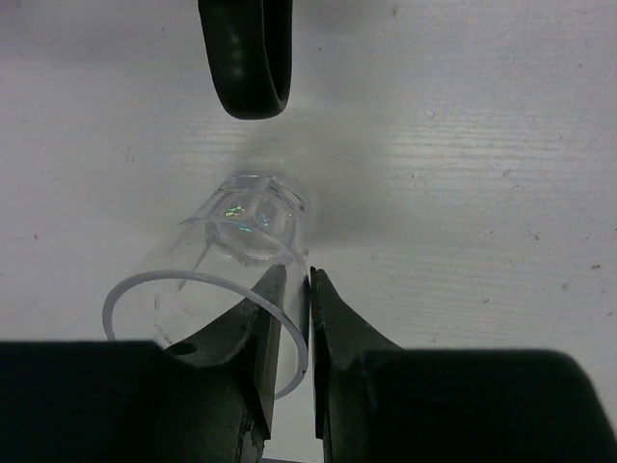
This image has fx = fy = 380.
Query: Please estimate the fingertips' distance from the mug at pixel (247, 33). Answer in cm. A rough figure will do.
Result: 10 centimetres.
